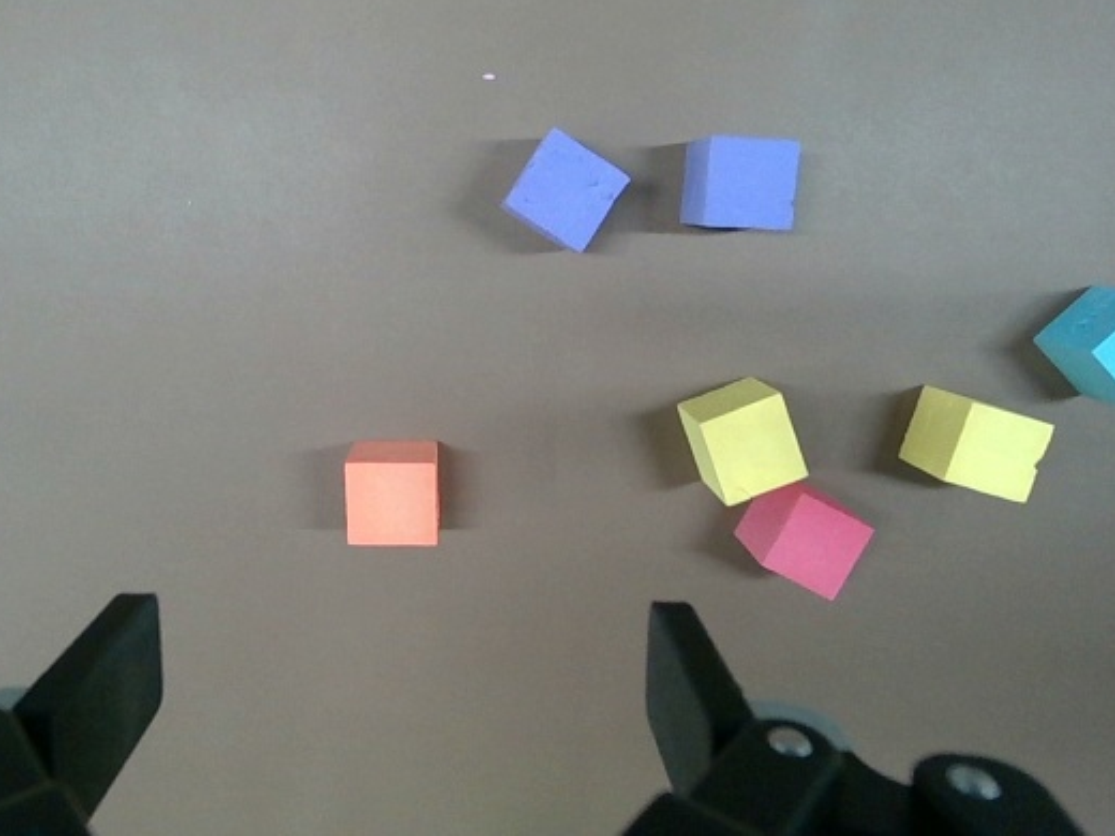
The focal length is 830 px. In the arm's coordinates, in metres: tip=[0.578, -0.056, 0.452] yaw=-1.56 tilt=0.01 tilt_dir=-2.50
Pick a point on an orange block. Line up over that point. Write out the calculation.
Orange block: pixel (393, 496)
Where the gripper would land: (441, 356)
Offset right in the picture ~ -0.033 m
Offset up in the picture ~ -0.089 m
Picture right, in the arm's axes = (cos(yaw), sin(yaw)) = (cos(-1.56), sin(-1.56)) = (0.011, -1.000)
Picture up, in the arm's axes = (-sin(yaw), cos(yaw)) = (1.000, 0.011)
Move = offset right * picture right + offset up * picture up = -0.033 * (0.011, -1.000) + (-0.089) * (1.000, 0.011) = (-0.089, 0.032) m
Goal = tip + move = (0.578, -0.056) + (-0.089, 0.032) = (0.489, -0.024) m
Distance to move = sqrt((-0.089)**2 + 0.032**2) = 0.095 m
Lined up before moving (within 0.02 m)? 0.095 >= 0.02, so no
